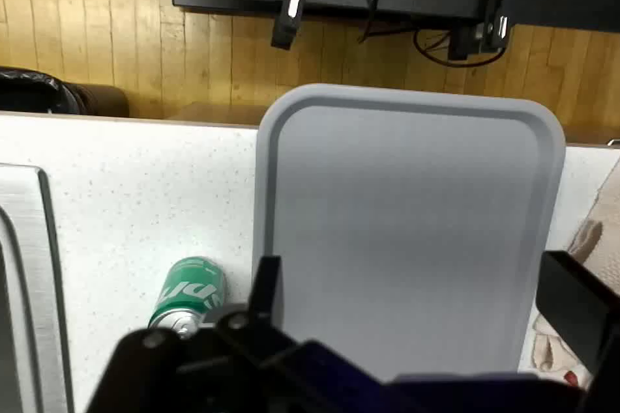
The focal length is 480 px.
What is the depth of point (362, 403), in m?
0.080
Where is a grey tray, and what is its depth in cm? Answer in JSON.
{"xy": [408, 176], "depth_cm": 47.4}
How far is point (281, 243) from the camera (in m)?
0.474
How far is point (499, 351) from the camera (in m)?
0.549
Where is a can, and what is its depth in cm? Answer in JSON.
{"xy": [193, 292], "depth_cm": 39.4}
